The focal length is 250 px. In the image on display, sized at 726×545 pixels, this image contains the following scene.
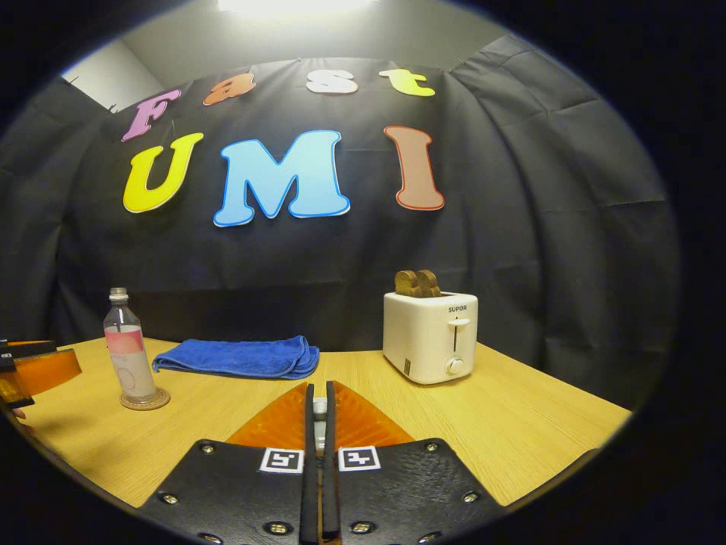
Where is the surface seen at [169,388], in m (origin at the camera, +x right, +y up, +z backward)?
(-0.324, -0.233, -0.271)

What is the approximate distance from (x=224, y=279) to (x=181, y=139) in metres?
0.567

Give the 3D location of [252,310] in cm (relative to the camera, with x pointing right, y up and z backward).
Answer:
(-26.4, -10.5, -53.2)

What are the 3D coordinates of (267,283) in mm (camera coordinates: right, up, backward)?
(-223, -29, -535)

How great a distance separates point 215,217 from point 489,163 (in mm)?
803

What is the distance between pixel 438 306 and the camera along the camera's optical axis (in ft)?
1.153

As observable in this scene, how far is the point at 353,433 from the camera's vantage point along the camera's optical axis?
80 mm

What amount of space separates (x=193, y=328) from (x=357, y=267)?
0.472 metres

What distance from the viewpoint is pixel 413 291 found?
0.434m

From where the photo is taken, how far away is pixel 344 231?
1.847 feet

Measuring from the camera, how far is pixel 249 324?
531mm

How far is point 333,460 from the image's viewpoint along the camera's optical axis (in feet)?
0.198

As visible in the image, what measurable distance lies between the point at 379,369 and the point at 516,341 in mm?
391

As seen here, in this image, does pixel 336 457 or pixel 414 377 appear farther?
pixel 414 377

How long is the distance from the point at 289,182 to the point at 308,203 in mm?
87

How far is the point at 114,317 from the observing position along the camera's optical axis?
0.594 ft

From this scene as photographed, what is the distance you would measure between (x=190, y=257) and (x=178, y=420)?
1.518 ft

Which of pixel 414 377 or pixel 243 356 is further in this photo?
pixel 243 356

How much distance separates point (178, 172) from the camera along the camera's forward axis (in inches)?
19.26

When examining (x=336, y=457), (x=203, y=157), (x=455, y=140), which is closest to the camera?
(x=336, y=457)

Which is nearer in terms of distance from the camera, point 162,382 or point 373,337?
point 162,382

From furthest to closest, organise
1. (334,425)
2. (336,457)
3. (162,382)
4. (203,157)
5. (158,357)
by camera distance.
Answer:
1. (203,157)
2. (158,357)
3. (162,382)
4. (334,425)
5. (336,457)

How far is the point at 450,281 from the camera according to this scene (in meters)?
0.605
